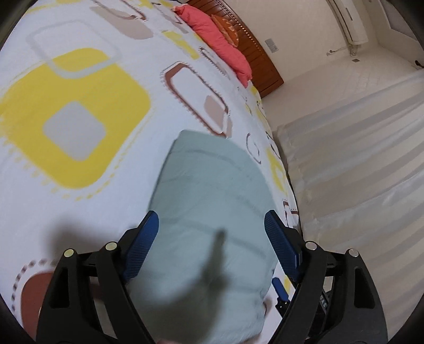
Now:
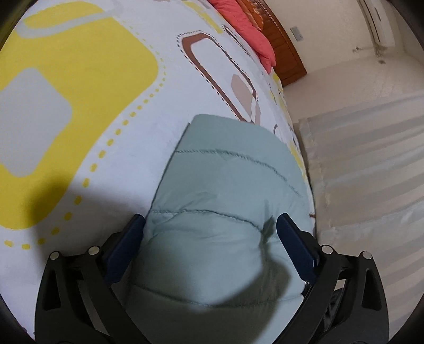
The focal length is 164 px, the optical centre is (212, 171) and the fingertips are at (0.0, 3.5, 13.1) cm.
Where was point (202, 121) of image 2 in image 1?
[185, 135]
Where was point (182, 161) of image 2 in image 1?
[173, 168]
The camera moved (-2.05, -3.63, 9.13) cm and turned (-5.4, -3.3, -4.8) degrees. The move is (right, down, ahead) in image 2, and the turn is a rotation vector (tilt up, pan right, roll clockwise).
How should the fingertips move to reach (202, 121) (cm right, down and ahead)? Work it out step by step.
In image 1: (185, 135)
Lens distortion: small
With the camera's turn undone = (185, 135) rotated by (5.4, 3.3, 4.8) degrees = (198, 117)
Disparity in x = 198 − 202 = -4 px, too small to triangulate
Depth ≈ 15.7 cm
Right of the camera ≈ -0.9 cm
Down from the camera ≈ -5.0 cm
From the fingertips = (right, down, depth) − fingertips = (-0.9, -5.0, 15.7) − (0.0, 3.5, 13.1) = (-0.9, -8.5, 2.6) cm
Is that point where the fingertips would close? no
